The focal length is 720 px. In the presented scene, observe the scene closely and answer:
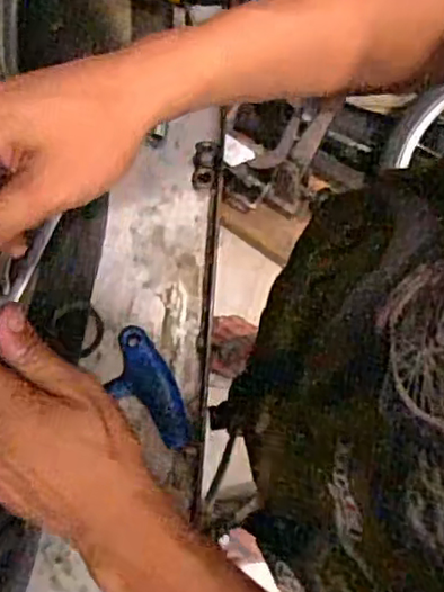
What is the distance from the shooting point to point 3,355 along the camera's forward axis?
1.191 ft

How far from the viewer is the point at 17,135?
0.310 m

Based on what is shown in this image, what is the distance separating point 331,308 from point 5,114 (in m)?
0.248

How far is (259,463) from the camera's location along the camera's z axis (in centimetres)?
53.4

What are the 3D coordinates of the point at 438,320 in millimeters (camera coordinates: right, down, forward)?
(88, 8, 321)

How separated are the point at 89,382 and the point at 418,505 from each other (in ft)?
0.541

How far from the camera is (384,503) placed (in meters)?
0.380

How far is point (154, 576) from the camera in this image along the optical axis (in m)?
0.373

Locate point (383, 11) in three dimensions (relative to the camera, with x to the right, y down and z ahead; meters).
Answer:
(0.079, -0.141, 0.358)

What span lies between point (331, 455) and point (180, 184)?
0.787ft

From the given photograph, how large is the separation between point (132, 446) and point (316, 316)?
0.563 ft

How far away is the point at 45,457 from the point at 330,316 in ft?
0.644

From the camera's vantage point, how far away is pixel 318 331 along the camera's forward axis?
1.586 ft

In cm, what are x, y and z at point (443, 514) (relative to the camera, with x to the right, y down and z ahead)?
(9.1, 9.1, 33.8)

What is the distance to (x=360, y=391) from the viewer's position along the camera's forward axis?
39.2cm

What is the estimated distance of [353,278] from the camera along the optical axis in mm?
452

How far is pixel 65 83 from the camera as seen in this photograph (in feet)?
1.024
